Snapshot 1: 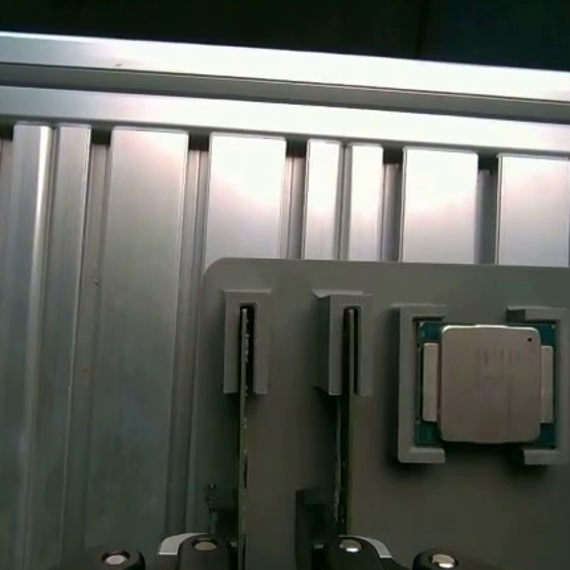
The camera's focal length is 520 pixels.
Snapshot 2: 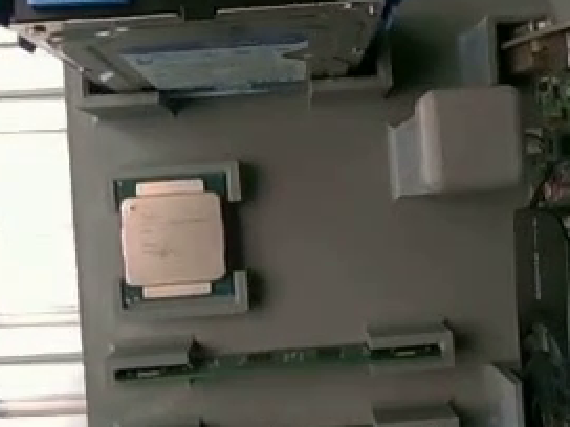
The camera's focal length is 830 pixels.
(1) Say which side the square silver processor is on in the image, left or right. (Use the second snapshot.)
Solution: left
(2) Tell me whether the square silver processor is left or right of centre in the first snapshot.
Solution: right
